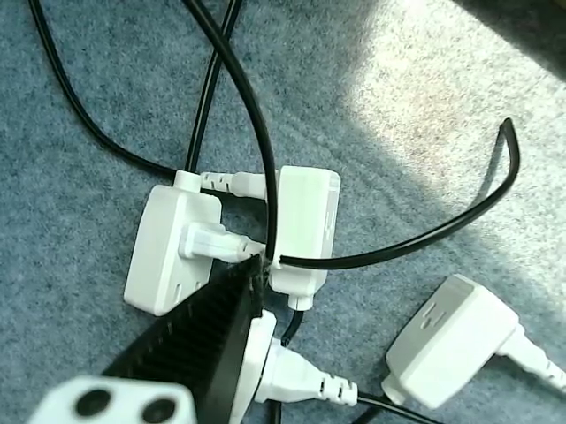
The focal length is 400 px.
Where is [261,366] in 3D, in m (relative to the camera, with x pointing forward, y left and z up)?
(0.140, 0.008, -0.054)

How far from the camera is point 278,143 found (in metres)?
0.173

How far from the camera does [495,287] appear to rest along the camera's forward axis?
0.169 meters

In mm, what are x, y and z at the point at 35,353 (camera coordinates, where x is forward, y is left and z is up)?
(189, 117, -67)

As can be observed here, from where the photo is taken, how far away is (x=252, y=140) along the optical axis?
174 mm

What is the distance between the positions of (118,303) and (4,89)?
0.110 metres

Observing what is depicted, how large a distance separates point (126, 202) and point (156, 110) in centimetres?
4.3

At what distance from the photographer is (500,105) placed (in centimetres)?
16.4

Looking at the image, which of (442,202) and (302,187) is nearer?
(302,187)

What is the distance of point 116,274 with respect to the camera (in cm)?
18.3

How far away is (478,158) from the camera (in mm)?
167

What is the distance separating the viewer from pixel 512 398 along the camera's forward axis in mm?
172

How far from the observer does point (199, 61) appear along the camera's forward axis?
0.565 feet

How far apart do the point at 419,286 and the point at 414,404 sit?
52mm

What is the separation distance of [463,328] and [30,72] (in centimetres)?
20.9

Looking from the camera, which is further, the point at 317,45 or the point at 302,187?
the point at 317,45

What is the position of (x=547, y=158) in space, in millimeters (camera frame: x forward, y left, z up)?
(164, -109, 22)

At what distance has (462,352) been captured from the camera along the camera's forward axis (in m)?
0.145

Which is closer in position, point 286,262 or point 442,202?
point 286,262

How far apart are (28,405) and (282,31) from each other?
0.209 meters

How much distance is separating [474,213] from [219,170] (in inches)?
4.04
